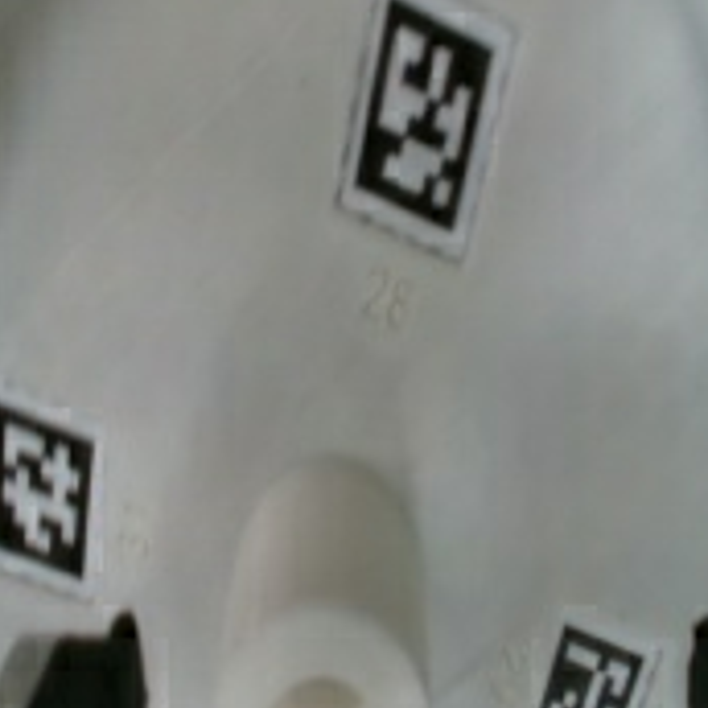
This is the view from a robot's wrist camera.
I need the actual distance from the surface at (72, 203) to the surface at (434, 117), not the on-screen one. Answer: 6.7 cm
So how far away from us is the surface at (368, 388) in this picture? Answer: 13.1 cm
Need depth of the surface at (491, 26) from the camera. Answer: 11.2 cm
